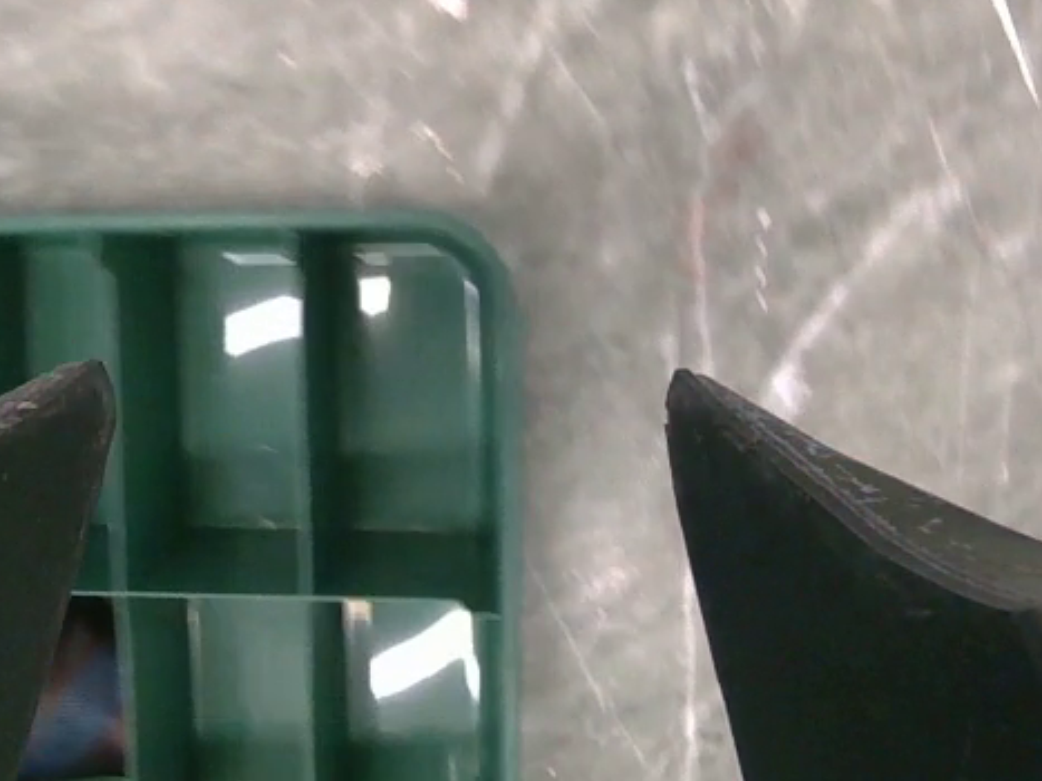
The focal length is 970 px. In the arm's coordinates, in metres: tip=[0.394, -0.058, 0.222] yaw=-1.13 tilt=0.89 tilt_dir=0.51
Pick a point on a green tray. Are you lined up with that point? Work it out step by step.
Green tray: pixel (465, 407)
Going straight down, the gripper lands at: (453, 325)
Error right in the picture ≈ 0.004 m
Error up in the picture ≈ -0.031 m
Picture right, in the arm's axes = (cos(yaw), sin(yaw)) = (cos(-1.13), sin(-1.13)) = (0.427, -0.904)
Picture up, in the arm's axes = (-sin(yaw), cos(yaw)) = (0.904, 0.427)
Move = error right × picture right + error up × picture up = 0.004 × (0.427, -0.904) + (-0.031) × (0.904, 0.427) = (-0.026, -0.017) m
New position = tip + move = (0.394, -0.058) + (-0.026, -0.017) = (0.368, -0.075) m
Distance to move = √((-0.026)² + (-0.017)²) = 0.031 m
Lined up (within 0.02 m)? 0.031 ≥ 0.02, so no
